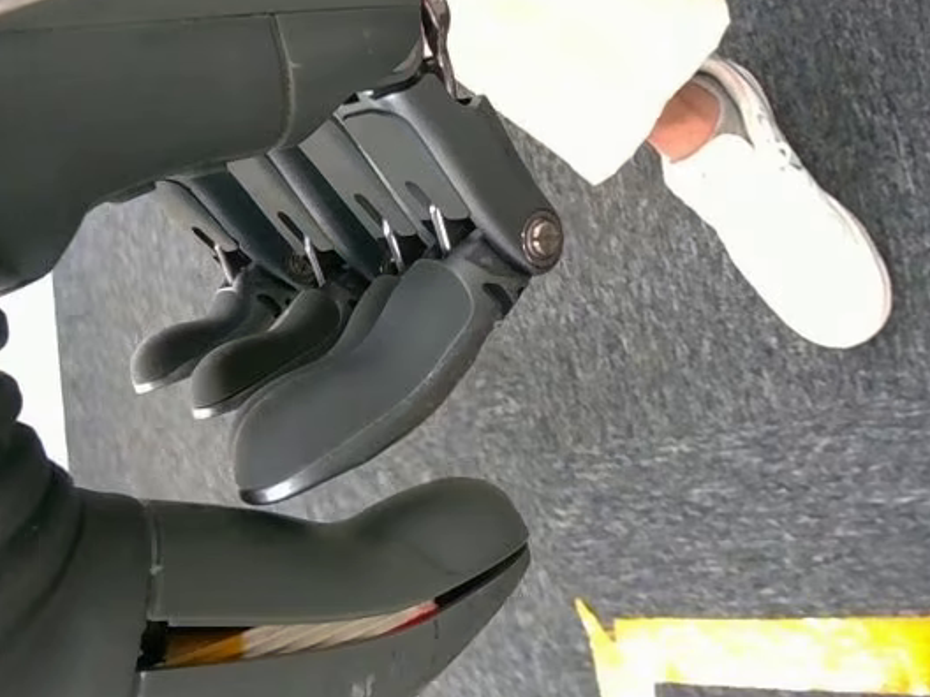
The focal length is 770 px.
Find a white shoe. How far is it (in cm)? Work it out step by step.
Pixel: (800, 247)
Edge pixels: (726, 245), (813, 182)
Span in the image = sqrt((813 - 726)**2 + (245 - 182)**2) = 107 px
Real span ~ 8.2 cm
Depth = focal length * real span / span in the image = 770 * 8.2 / 107 = 59.0 cm
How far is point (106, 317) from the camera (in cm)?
127.6
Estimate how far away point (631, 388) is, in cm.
73.6
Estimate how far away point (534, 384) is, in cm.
79.9
